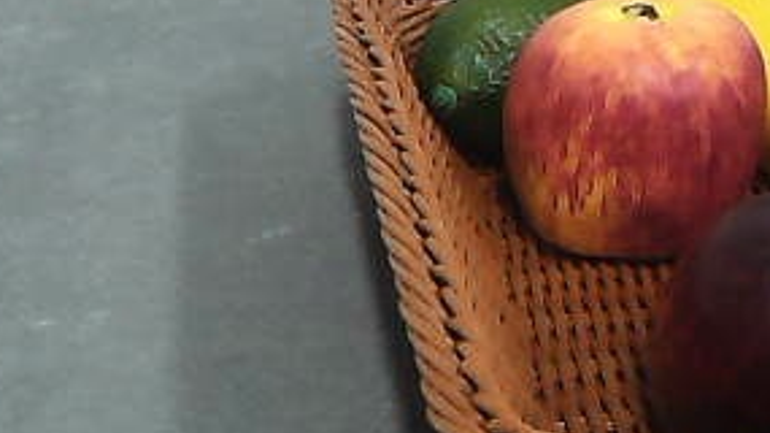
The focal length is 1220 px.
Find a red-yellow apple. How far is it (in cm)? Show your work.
Location: (636, 98)
Edge pixels: (503, 116), (762, 131)
Size in the image = √((762 − 503)² + (131 − 116)²) = 259 px
True size ≈ 6.6 cm
Depth = focal length × true size ÷ size in the image = 1220 × 6.6 ÷ 259 = 31.1 cm
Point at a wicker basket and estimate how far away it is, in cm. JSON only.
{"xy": [528, 334], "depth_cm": 32.3}
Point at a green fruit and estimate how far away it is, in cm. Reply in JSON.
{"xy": [479, 31], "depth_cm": 38.0}
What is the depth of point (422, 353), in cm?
24.6
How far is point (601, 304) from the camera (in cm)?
33.3
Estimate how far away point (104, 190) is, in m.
0.437
